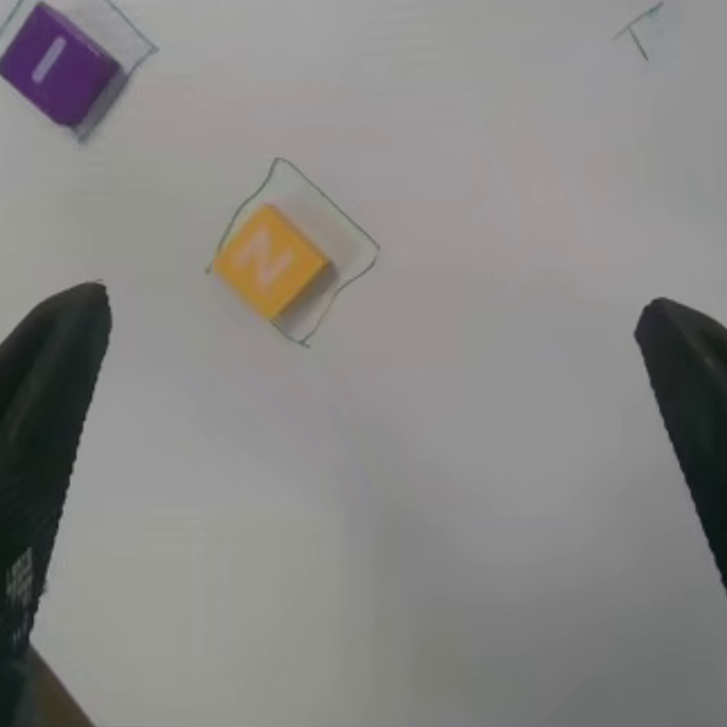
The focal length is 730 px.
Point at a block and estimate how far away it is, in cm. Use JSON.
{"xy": [273, 262], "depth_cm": 25.7}
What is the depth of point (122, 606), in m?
0.302
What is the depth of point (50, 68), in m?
0.252
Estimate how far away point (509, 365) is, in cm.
26.4
